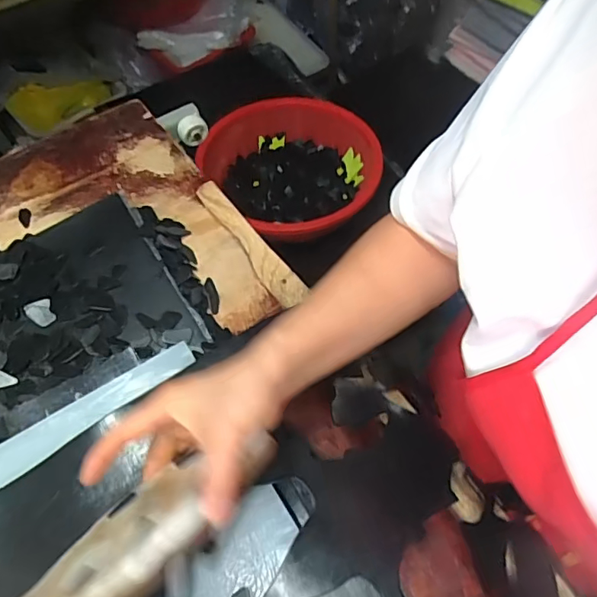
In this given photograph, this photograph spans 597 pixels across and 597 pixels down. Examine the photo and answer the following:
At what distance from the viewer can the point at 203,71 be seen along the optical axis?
4.826 ft

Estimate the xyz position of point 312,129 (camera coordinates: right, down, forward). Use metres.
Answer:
(0.033, -0.406, 1.224)

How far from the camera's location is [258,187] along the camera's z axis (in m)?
1.16

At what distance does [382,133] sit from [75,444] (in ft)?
5.50

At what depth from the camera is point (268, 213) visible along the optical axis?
1134 millimetres

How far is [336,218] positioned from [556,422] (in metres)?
0.78

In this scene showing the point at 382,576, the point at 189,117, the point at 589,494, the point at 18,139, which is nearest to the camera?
the point at 589,494

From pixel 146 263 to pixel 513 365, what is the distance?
0.42 meters

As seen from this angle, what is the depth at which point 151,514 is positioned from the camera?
13.45 inches

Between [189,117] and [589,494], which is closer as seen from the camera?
[589,494]

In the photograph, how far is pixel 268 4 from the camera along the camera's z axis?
6.443 ft

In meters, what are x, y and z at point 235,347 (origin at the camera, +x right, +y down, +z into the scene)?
(-0.059, 0.046, 0.483)

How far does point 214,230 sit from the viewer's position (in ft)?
2.06

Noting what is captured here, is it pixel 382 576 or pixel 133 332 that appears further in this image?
pixel 133 332

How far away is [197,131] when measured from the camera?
764 millimetres

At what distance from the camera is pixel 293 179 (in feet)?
3.88

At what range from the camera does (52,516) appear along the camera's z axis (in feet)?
1.33

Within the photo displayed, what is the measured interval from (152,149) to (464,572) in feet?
2.03

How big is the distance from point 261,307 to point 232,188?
64.0 cm

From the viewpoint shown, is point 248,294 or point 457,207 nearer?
point 457,207

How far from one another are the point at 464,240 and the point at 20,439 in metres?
0.40

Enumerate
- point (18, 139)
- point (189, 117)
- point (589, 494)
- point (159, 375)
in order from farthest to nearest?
point (18, 139)
point (189, 117)
point (159, 375)
point (589, 494)

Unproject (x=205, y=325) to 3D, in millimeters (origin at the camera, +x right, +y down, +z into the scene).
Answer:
(-100, 29, 546)
